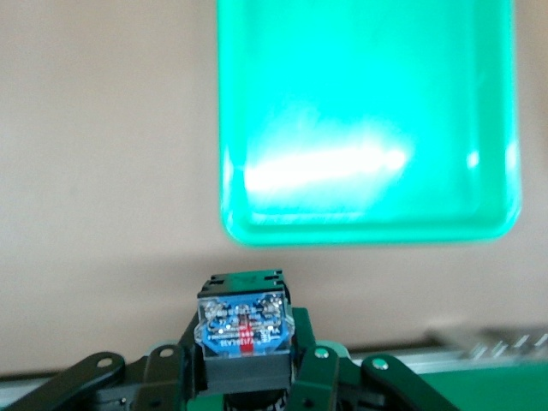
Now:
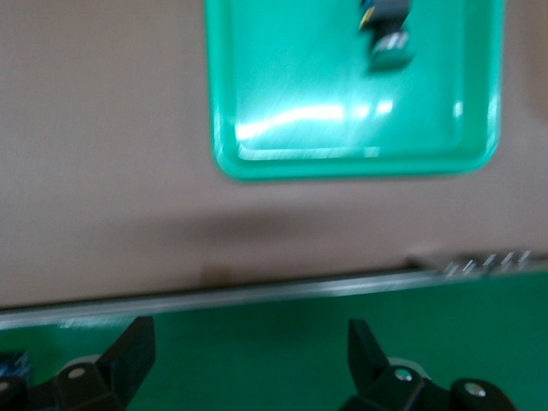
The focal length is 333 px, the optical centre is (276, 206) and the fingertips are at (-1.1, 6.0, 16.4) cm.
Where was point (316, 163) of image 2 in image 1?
[328, 228]
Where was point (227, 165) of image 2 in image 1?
[236, 231]
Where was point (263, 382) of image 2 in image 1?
out of view
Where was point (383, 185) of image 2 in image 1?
[399, 252]
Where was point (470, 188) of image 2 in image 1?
[492, 257]
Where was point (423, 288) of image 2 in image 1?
[451, 373]
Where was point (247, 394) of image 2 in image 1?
out of view
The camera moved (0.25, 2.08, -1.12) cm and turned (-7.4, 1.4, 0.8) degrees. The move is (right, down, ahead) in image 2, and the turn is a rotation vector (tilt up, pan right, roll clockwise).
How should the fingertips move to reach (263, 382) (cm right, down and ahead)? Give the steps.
Same point in image 1: out of view, so can't triangulate
Depth by eye ≈ 26.3 cm
Right of the camera = (x - centre x) × depth / focal length = (263 - 276) × 26.3 / 333 = -1.0 cm
Down from the camera = (y - centre y) × depth / focal length = (382 - 206) × 26.3 / 333 = 13.9 cm
From the fingertips = (right, down, depth) - fingertips = (-1.0, 13.9, 26.3) - (-1.1, 6.0, 16.4) = (0.1, 7.9, 9.9) cm
Between the fingers? no
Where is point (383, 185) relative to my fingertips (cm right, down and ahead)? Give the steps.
Same point in image 1: (399, 252)
Lens distortion: small
Corrected for the turn = (399, 252) rotated by (7.4, -1.4, -0.8) degrees = (389, 207)
Shift in y = 207 - 185 = 22 px
Pixels from centre = 207 - 206 = 1 px
Depth = (focal length × move down - pixels from centre × move ahead) / shift = (333 × 2.08 - 1 × (-1.12)) / 22 = (692.64 - (-1.12)) / 22 = 693.76 / 22 = 31.5 cm
Right of the camera = (x - centre x) × depth / focal length = (383 - 276) × 31.5 / 333 = 10.1 cm
Down from the camera = (y - centre y) × depth / focal length = (185 - 206) × 31.5 / 333 = -2.0 cm
From the fingertips = (right, down, depth) - fingertips = (10.1, -2.0, 31.5) - (-1.1, 6.0, 16.4) = (11.2, -8.0, 15.1) cm
Between the fingers? no
